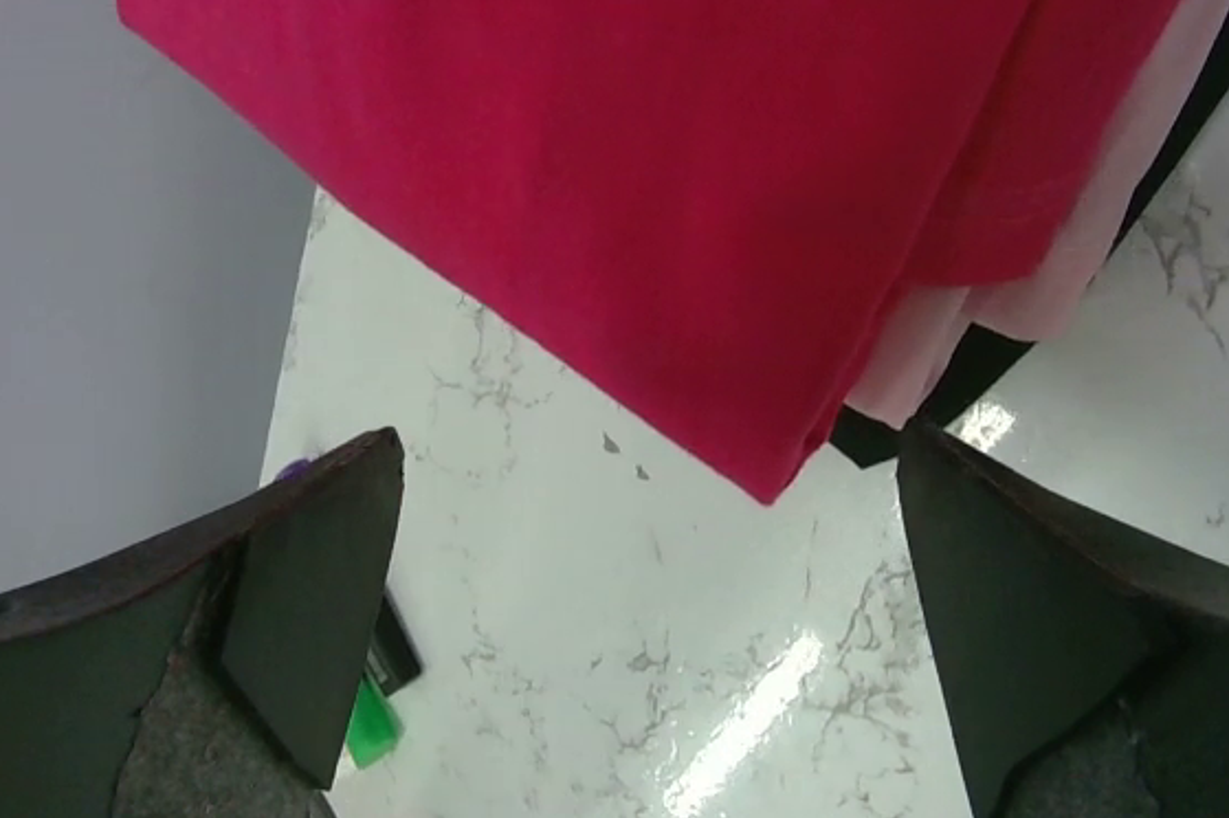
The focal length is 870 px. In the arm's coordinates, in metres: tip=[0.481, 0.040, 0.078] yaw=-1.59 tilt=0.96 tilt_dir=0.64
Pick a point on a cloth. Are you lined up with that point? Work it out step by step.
Cloth: pixel (691, 84)
Going straight down, the gripper lands at: (704, 430)
Error right in the image ≈ 0.016 m
Error up in the image ≈ 0.059 m
Image right, in the arm's axes = (cos(yaw), sin(yaw)) = (cos(-1.59), sin(-1.59)) = (-0.019, -1.000)
Image up, in the arm's axes = (-sin(yaw), cos(yaw)) = (1.000, -0.019)
Move = error right × image right + error up × image up = 0.016 × (-0.019, -1.000) + 0.059 × (1.000, -0.019) = (0.059, -0.017) m
Target = tip + move = (0.481, 0.040) + (0.059, -0.017) = (0.540, 0.023) m
Length of the move = √(0.059² + (-0.017)²) = 0.061 m
Lined up (within 0.02 m)? 0.061 ≥ 0.02, so no
